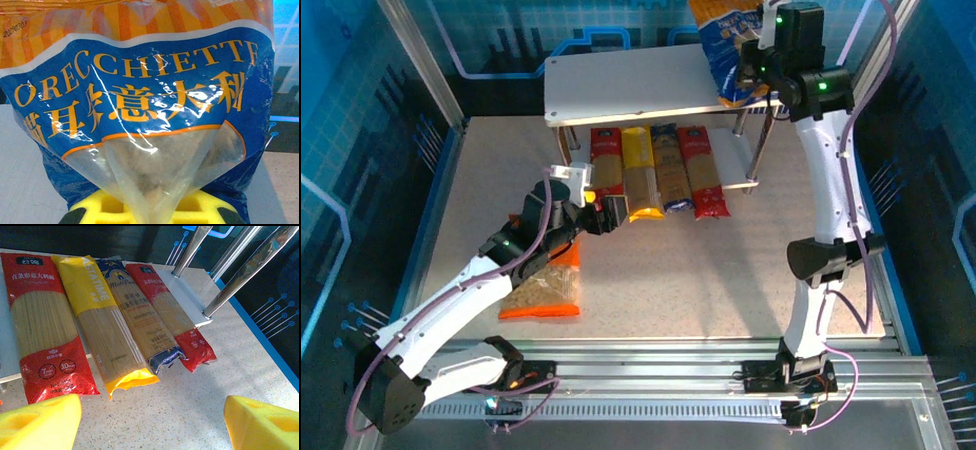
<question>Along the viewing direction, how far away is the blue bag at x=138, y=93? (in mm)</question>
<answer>71</answer>
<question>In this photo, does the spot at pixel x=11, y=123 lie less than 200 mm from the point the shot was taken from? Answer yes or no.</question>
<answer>No.</answer>
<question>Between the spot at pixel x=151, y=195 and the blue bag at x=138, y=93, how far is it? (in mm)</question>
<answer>35</answer>
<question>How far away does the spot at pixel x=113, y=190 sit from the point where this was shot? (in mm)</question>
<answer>66</answer>
